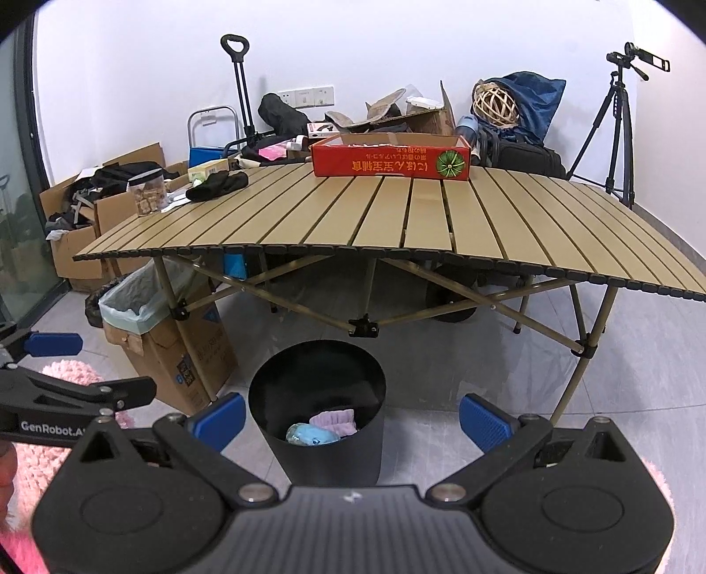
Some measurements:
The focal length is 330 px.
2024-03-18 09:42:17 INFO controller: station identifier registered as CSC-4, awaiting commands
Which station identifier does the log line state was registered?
CSC-4

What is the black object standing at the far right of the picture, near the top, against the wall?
A tripod

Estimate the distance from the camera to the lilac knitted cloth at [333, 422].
640 mm

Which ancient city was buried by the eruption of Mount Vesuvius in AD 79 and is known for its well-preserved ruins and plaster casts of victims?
Pompeii

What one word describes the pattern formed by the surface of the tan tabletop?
Striped

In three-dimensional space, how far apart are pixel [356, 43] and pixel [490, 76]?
564 mm

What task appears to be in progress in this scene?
Handling soft items in a bin

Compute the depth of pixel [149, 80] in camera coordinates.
1143 mm

